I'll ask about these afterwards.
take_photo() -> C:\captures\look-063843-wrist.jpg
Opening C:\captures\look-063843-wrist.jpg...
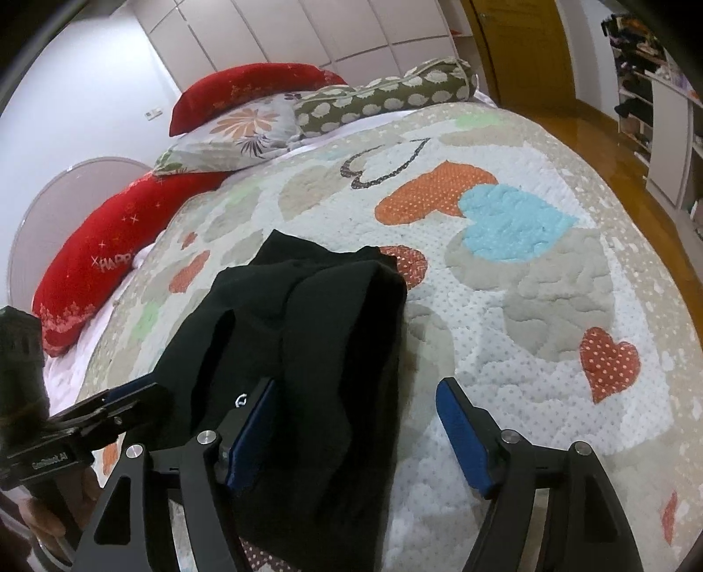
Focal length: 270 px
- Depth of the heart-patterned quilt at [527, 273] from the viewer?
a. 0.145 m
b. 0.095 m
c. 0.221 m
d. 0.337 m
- a.
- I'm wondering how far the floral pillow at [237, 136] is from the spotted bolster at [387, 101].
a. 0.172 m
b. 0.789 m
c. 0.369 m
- c.
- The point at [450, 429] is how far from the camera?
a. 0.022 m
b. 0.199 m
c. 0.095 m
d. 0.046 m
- c.
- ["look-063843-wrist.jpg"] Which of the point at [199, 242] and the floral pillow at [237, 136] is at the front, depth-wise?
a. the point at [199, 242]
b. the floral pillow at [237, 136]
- a.
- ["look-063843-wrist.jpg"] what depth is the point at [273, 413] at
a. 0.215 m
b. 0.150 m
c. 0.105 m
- c.
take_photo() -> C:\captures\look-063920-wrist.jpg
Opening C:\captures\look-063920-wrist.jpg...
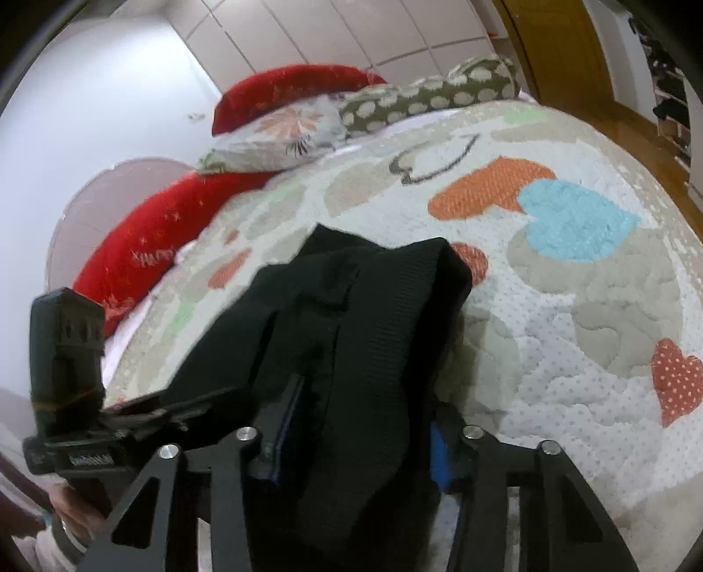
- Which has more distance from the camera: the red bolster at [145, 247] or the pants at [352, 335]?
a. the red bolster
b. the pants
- a.
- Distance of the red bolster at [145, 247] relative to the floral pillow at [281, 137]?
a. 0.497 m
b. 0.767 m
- a.
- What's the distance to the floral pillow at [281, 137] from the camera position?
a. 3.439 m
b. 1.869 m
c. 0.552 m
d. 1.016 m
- c.
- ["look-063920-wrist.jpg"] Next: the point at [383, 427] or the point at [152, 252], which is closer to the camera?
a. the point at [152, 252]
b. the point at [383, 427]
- b.
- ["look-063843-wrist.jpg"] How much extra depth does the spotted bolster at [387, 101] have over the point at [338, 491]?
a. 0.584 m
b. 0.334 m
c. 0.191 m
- b.
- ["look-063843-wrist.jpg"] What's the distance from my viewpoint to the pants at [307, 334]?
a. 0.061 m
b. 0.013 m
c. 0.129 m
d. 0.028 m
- c.
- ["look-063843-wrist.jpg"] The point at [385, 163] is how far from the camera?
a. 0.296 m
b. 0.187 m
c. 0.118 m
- a.
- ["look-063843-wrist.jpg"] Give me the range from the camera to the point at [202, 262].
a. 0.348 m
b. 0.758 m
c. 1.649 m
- a.
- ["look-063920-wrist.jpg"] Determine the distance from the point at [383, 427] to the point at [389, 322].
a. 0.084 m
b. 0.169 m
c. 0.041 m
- c.
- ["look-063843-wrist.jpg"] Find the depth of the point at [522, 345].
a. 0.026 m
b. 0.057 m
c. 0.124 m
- c.
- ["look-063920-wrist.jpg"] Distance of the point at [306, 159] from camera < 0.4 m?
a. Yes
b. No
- b.
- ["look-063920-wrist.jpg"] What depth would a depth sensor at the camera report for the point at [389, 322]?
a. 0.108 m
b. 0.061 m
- a.
